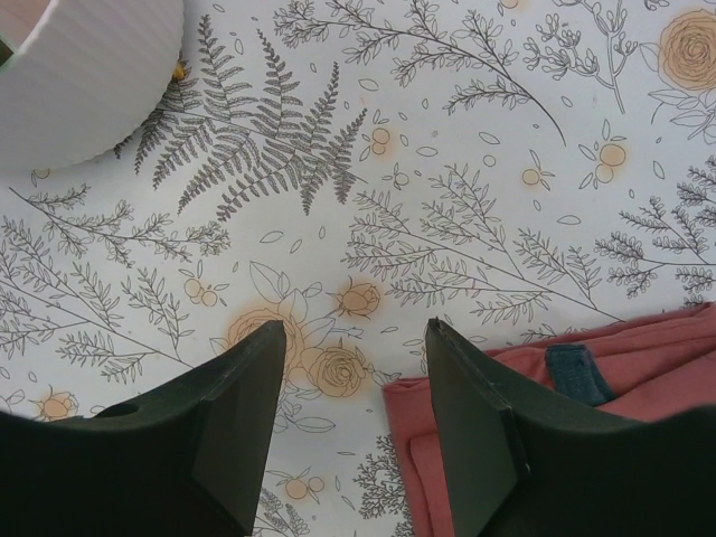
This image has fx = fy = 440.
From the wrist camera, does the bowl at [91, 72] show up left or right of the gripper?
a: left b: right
a
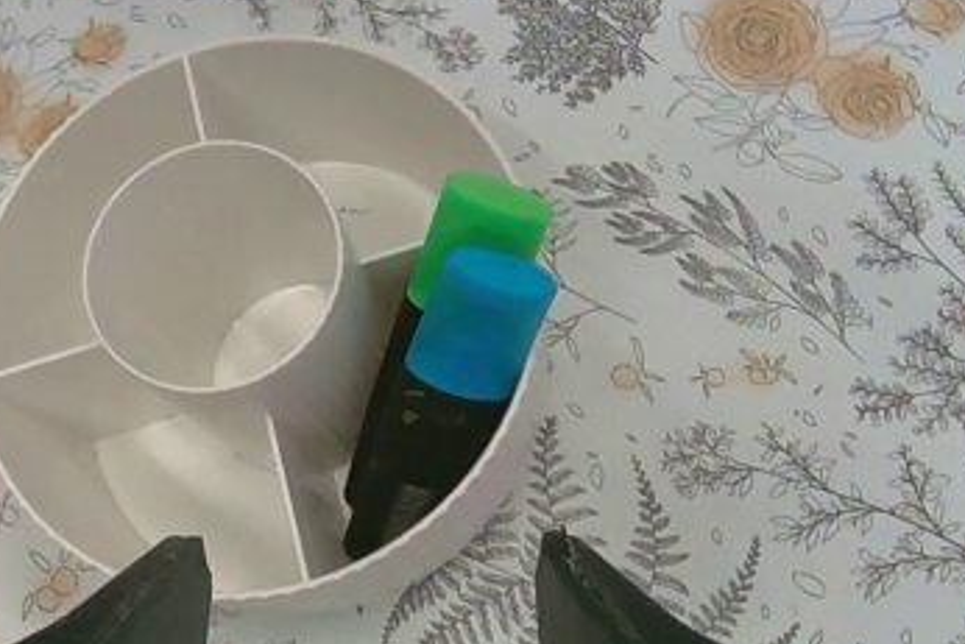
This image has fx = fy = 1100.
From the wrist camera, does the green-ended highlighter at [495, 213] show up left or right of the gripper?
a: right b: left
a
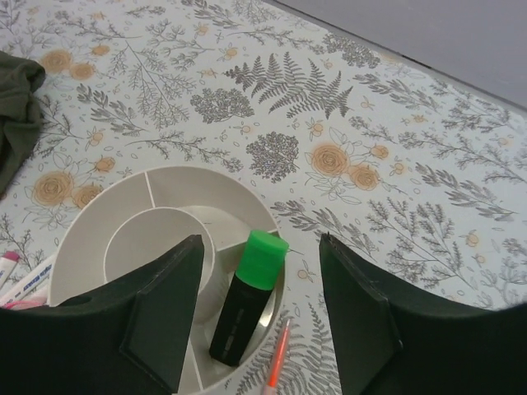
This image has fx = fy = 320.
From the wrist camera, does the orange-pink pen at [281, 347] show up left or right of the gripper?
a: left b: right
b
